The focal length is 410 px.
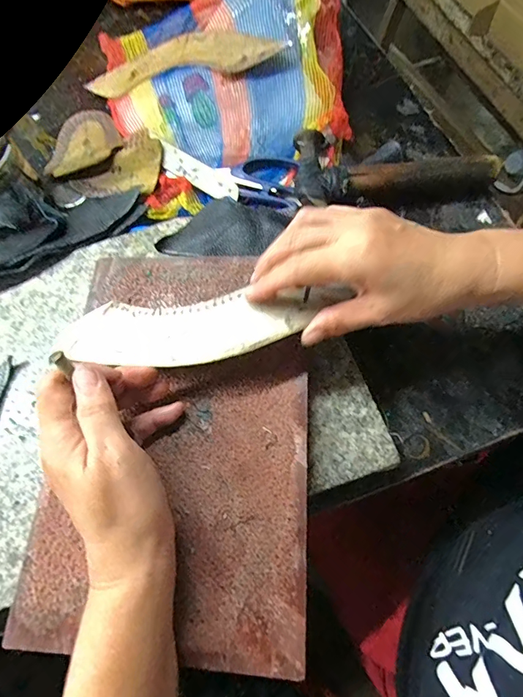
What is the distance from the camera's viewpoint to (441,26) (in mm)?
1000

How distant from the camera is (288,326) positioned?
27.8 centimetres

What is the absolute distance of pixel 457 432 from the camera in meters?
0.309

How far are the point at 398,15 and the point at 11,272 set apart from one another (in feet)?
4.613

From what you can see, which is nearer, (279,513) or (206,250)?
(279,513)

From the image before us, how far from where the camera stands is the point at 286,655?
23.3 centimetres

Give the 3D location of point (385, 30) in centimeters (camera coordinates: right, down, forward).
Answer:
(39.0, -100.1, 129.4)

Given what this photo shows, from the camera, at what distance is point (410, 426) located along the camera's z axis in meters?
0.314

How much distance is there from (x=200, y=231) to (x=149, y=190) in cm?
8.1

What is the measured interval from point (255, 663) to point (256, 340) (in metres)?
0.189

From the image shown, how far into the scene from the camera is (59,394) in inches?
9.04

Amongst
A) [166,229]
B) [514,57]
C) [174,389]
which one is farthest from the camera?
[514,57]

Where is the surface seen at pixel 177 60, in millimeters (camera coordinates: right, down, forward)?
(-91, -312, 446)

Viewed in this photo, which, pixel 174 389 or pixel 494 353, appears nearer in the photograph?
pixel 174 389

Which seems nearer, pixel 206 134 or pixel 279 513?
pixel 279 513

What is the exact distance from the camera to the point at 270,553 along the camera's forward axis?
0.254 metres

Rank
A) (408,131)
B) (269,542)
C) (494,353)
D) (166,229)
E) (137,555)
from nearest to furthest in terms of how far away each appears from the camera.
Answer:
(137,555) < (269,542) < (494,353) < (166,229) < (408,131)

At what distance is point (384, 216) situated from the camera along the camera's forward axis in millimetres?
262

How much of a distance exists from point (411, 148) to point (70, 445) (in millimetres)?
417

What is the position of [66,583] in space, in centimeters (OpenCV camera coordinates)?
(-12.1, 14.7, 25.6)

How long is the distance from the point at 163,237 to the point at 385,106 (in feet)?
0.948

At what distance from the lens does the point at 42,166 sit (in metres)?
0.463

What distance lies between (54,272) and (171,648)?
0.312 meters
